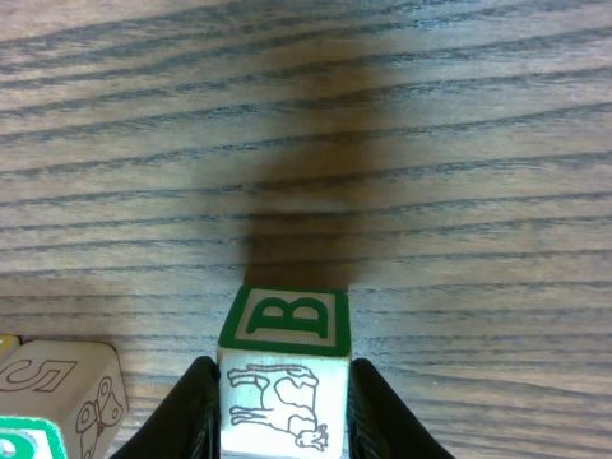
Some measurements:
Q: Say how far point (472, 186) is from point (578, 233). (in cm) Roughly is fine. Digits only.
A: 3
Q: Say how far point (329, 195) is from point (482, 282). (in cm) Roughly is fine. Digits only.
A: 5
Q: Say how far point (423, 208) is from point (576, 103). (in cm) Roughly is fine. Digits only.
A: 4
